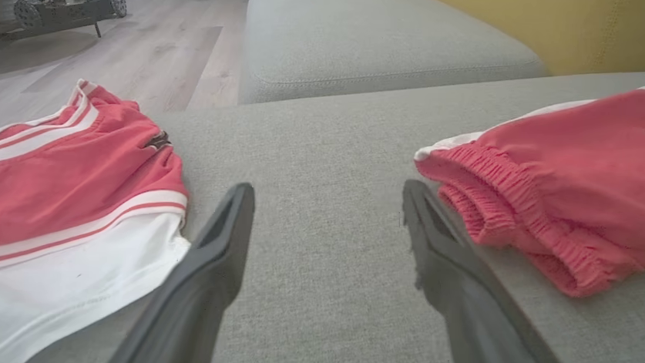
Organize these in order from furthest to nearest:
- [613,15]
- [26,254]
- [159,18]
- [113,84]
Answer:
1. [159,18]
2. [113,84]
3. [613,15]
4. [26,254]

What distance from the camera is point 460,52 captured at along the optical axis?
0.648 metres

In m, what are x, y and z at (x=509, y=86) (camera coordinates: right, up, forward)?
(0.222, 0.112, 0.436)

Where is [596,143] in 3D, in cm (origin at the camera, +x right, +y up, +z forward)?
(21.3, 2.9, 28.9)

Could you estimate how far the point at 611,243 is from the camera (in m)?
0.207

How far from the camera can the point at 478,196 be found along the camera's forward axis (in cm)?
22.6

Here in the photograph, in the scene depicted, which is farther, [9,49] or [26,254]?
[9,49]

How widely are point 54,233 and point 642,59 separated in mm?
825

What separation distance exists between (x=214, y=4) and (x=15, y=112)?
5.932ft

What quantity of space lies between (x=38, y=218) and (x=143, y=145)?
84mm

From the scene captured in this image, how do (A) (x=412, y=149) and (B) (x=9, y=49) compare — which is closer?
(A) (x=412, y=149)

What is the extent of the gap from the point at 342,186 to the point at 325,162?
3.6 cm

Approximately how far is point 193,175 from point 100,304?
13.2cm

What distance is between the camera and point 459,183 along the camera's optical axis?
239 millimetres

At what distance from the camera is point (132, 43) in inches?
77.68

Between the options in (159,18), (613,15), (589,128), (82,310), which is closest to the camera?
(82,310)

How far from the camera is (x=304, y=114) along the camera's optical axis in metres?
0.400

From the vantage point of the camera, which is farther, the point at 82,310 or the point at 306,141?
the point at 306,141

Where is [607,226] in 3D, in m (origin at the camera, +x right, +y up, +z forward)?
(0.155, -0.025, 0.205)

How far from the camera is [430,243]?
8.5 centimetres

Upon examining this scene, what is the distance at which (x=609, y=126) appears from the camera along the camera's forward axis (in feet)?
0.999

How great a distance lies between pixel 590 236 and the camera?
210 mm

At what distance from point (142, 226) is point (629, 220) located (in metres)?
0.287
